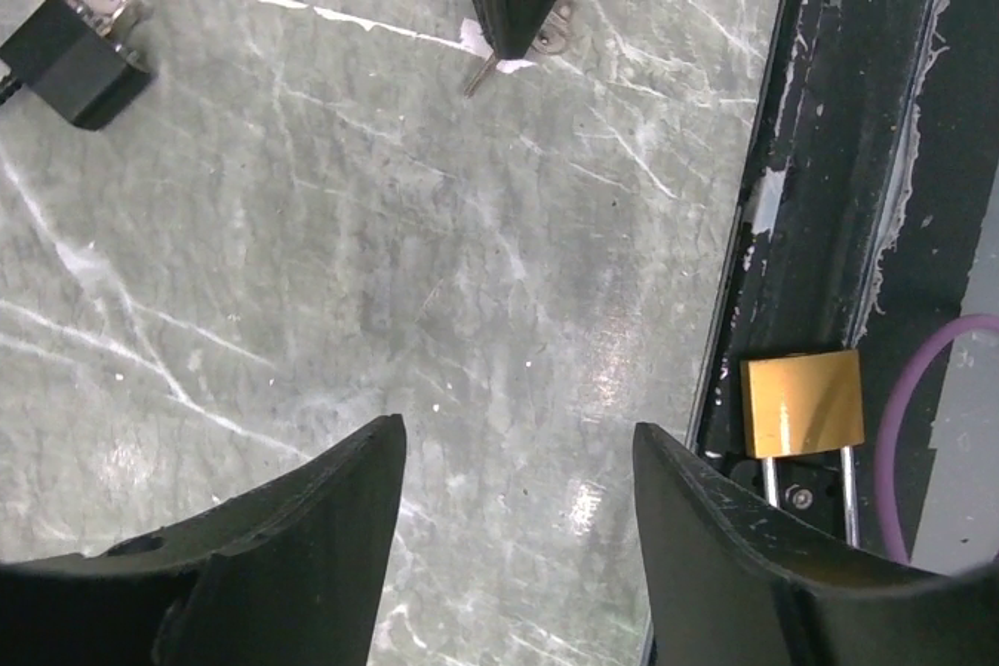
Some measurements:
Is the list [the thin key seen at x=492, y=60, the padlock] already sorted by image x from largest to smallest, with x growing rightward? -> No
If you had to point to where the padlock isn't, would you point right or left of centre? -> Left
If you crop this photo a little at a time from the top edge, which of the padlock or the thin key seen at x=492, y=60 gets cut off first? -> The thin key
